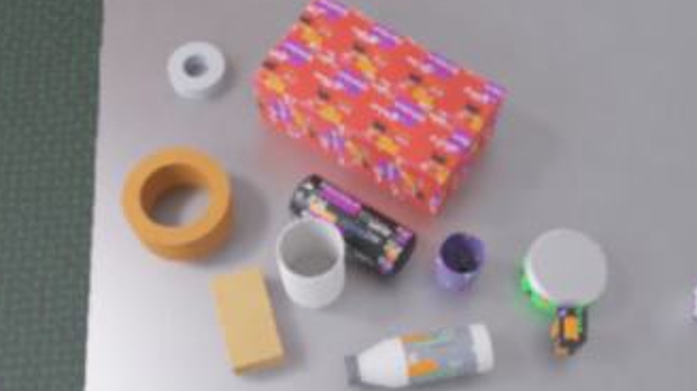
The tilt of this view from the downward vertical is 27°.
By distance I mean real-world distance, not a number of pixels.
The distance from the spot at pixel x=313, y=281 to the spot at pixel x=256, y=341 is 0.089 meters.
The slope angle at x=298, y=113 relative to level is 89°.
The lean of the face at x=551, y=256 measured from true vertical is 90°.
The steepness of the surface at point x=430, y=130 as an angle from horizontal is 0°.
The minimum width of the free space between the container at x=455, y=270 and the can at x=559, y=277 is 0.044 meters.
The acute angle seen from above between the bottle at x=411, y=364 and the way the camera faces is 81°.
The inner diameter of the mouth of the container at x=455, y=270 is 0.046 meters.
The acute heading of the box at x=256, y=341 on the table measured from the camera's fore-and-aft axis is 16°.
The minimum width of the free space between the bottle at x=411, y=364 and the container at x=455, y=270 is 0.044 meters.
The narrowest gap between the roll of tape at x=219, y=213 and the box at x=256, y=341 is 0.039 meters.
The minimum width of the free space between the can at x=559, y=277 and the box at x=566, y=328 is 0.010 meters.
